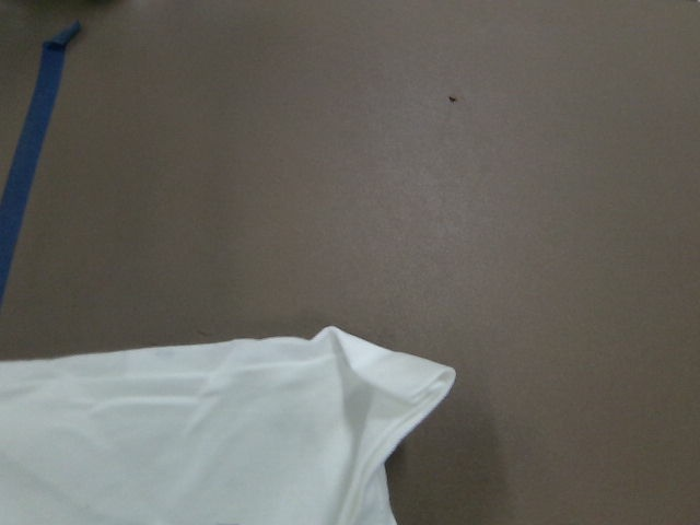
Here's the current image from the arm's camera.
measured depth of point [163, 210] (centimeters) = 20.3
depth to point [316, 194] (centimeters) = 21.4
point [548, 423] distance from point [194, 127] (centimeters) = 18.7
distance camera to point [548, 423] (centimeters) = 18.5
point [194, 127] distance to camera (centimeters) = 22.0
